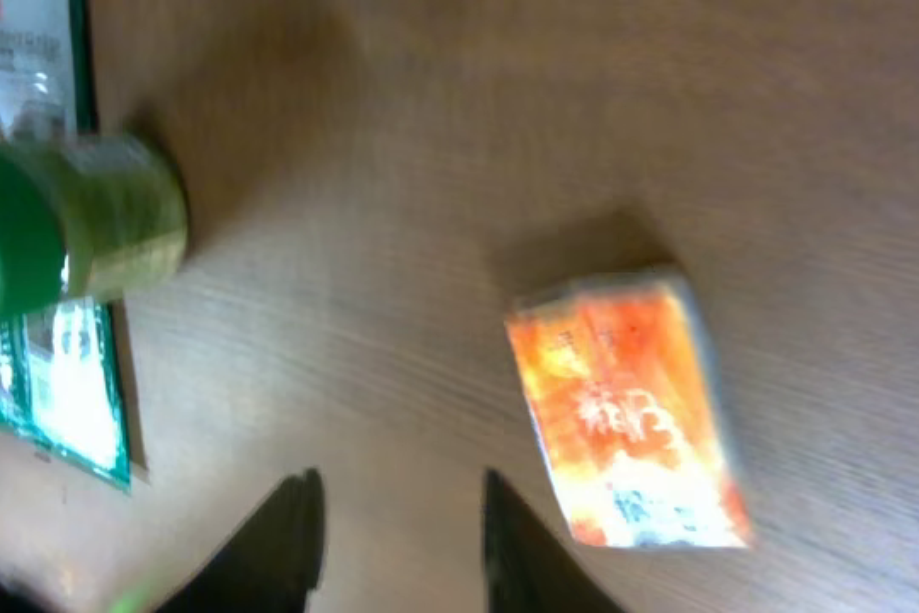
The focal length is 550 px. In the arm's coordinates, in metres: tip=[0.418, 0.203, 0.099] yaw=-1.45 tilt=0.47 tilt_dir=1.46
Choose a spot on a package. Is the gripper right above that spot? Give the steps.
Package: at (608, 339)
Spot straight below the gripper: (511, 348)
Offset right in the image ≈ 0.026 m
Offset up in the image ≈ 0.009 m
Image right, in the arm's axes = (cos(yaw), sin(yaw)) = (cos(-1.45), sin(-1.45)) = (0.121, -0.993)
Image up, in the arm's axes = (-sin(yaw), cos(yaw)) = (0.993, 0.121)
Move = offset right × image right + offset up × image up = 0.026 × (0.121, -0.993) + 0.009 × (0.993, 0.121) = (0.012, -0.025) m
Target = tip + move = (0.418, 0.203) + (0.012, -0.025) = (0.430, 0.178) m
Length of the move = √(0.012² + (-0.025)²) = 0.028 m
Lined up (within 0.02 m)? 0.028 ≥ 0.02, so no
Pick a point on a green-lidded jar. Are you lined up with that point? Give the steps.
Green-lidded jar: at (33, 223)
Spot straight below the gripper: (511, 348)
Offset right in the image ≈ -0.148 m
Offset up in the image ≈ 0.031 m
Image right, in the arm's axes = (cos(yaw), sin(yaw)) = (cos(-1.45), sin(-1.45)) = (0.121, -0.993)
Image up, in the arm's axes = (-sin(yaw), cos(yaw)) = (0.993, 0.121)
Move = offset right × image right + offset up × image up = -0.148 × (0.121, -0.993) + 0.031 × (0.993, 0.121) = (0.013, 0.151) m
Target = tip + move = (0.418, 0.203) + (0.013, 0.151) = (0.431, 0.354) m
Length of the move = √(0.013² + 0.151²) = 0.152 m
Lined up (within 0.02 m)? 0.152 ≥ 0.02, so no
